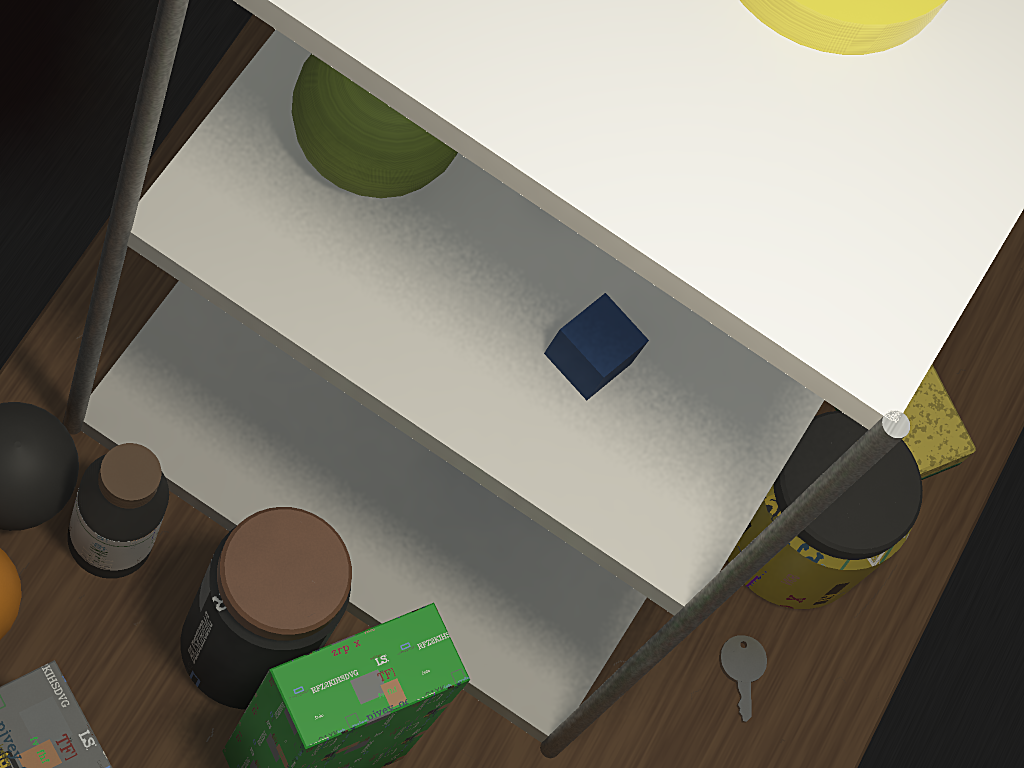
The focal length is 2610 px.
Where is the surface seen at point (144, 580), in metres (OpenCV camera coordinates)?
(-0.195, 0.104, 1.382)

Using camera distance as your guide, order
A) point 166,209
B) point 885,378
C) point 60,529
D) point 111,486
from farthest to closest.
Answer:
point 60,529 → point 111,486 → point 166,209 → point 885,378

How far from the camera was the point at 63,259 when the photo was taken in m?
2.166

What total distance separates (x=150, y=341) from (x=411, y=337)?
27.8 cm

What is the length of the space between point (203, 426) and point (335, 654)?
9.00 inches

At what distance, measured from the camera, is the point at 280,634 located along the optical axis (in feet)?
4.076

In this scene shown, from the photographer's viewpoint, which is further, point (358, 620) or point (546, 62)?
point (358, 620)

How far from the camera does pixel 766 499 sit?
1394mm

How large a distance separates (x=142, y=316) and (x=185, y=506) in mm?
112

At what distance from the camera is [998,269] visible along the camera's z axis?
1.577m

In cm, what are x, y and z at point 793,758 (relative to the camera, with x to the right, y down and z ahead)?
(15.5, 20.6, 143.2)

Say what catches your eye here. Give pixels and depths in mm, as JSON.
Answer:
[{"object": "key", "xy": [743, 668], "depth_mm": 1440}, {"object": "box", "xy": [352, 699], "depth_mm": 1213}]

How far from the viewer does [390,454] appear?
142.4 cm

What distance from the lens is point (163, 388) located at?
55.39 inches

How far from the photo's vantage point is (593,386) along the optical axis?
1.177m

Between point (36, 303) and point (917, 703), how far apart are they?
0.809 meters

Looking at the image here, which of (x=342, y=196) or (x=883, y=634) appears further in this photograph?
(x=883, y=634)

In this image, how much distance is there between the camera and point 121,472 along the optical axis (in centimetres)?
128.7
